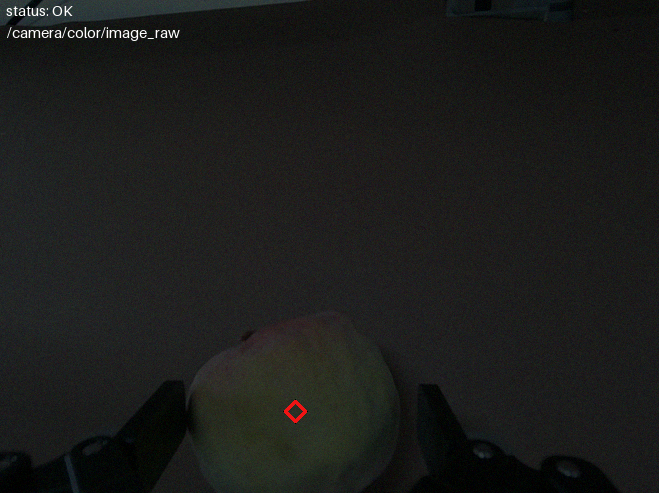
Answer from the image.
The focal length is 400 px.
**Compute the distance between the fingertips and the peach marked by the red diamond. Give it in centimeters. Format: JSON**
{"result_cm": 3.7}

